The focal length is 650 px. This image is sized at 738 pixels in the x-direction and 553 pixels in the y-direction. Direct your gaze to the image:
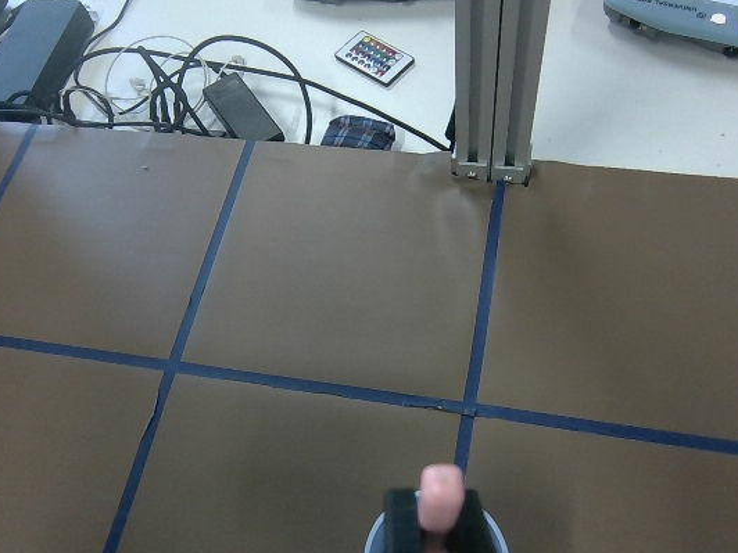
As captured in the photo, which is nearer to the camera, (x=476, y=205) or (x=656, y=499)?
(x=656, y=499)

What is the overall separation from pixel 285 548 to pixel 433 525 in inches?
13.89

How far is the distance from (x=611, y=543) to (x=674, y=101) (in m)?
0.489

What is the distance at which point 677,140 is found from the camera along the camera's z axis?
0.674 metres

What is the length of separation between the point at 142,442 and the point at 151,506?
51 millimetres

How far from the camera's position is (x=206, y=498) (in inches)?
18.77

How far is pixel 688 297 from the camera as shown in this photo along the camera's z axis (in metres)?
0.505

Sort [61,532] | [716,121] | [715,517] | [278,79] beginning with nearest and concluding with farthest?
[715,517] → [61,532] → [716,121] → [278,79]

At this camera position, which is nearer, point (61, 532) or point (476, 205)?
point (61, 532)

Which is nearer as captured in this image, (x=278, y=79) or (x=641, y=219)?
(x=641, y=219)

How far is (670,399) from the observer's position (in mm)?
468

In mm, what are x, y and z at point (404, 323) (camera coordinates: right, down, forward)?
(29, 39, 525)

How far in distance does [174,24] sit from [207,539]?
0.663 m

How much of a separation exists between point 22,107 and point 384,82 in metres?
0.414

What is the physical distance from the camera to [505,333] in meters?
0.510

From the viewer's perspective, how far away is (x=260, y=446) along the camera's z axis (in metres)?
0.490

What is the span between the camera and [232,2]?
2.823ft

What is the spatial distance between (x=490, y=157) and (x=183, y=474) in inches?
14.12

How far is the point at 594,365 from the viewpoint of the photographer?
19.24 inches

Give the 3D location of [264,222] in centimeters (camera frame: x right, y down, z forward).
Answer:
(-9.5, -4.9, 59.3)

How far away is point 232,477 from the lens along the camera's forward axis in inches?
18.97

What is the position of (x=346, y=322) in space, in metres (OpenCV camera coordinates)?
(-0.019, 0.038, 0.532)

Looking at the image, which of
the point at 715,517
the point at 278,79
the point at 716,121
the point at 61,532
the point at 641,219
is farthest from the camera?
the point at 278,79
